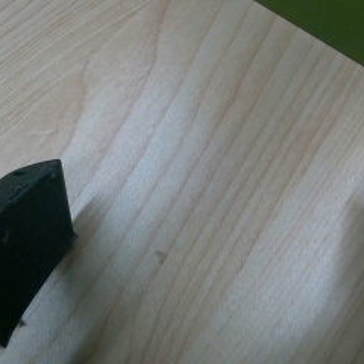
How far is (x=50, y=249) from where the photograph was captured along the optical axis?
7.7 centimetres

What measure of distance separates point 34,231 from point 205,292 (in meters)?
0.045

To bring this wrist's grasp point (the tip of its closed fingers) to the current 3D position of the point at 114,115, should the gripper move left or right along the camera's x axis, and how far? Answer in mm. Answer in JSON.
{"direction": "left", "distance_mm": 40}

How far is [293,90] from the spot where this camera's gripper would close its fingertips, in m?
0.039

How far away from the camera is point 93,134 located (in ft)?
0.359

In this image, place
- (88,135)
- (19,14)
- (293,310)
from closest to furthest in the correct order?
(293,310), (88,135), (19,14)

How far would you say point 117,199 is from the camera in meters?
0.100

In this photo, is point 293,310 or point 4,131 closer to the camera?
point 293,310

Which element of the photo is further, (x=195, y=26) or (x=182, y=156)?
(x=195, y=26)

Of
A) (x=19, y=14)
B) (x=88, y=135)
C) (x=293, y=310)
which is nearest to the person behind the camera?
(x=293, y=310)

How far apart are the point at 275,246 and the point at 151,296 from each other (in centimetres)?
3.7

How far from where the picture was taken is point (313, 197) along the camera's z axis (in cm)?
9.6

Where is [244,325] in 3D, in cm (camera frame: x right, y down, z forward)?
(1.7, 3.7, 8.5)

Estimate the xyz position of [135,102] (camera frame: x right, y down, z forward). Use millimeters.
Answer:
(-15, -27, 113)

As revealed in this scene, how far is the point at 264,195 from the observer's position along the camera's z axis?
0.321 ft

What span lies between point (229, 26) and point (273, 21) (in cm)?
1.7

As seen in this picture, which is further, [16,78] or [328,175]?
[16,78]

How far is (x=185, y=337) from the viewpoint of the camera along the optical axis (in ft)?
0.278

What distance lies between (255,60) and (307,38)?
0.022 metres

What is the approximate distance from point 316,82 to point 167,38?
0.186ft

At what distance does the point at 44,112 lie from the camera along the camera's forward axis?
0.373ft

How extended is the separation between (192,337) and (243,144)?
58 mm

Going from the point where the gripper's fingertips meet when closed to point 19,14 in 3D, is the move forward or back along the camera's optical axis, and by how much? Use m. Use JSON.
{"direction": "forward", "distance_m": 0.022}

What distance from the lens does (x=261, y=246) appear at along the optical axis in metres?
0.092

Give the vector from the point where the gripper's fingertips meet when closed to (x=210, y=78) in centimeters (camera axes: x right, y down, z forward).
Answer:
(-0.8, -3.9, 0.5)

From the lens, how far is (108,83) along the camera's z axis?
0.117 meters

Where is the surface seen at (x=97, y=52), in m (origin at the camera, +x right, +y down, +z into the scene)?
(-0.030, -0.047, 0.123)
